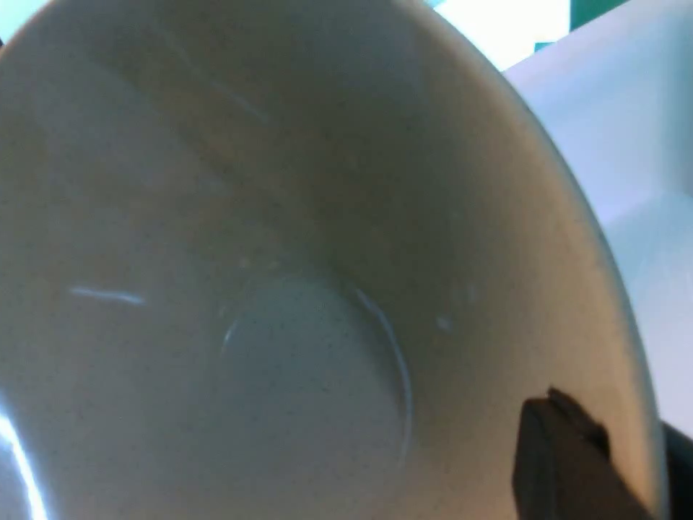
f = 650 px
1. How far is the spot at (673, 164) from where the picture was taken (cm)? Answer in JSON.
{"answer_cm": 48.3}
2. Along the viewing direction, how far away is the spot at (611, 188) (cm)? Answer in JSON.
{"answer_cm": 48.8}
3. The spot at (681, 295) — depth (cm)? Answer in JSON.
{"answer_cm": 45.6}
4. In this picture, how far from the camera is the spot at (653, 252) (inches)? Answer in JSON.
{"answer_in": 18.9}
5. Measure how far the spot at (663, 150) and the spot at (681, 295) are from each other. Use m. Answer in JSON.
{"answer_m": 0.106}
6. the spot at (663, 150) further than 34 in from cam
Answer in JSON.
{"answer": false}
